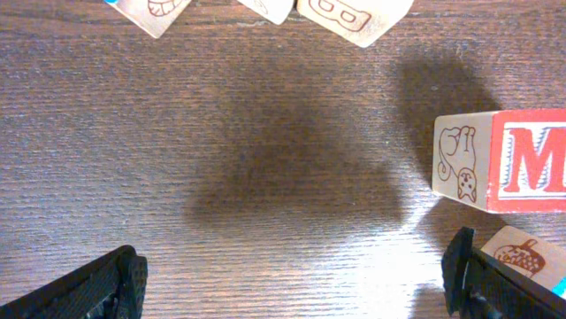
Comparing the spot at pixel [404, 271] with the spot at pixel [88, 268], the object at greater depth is the spot at pixel [404, 271].
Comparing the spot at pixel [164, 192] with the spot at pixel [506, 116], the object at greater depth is the spot at pixel [164, 192].
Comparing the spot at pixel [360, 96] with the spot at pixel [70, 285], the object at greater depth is the spot at pixel [360, 96].
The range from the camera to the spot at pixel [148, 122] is 11 centimeters.
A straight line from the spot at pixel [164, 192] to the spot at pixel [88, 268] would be 4 centimeters long.
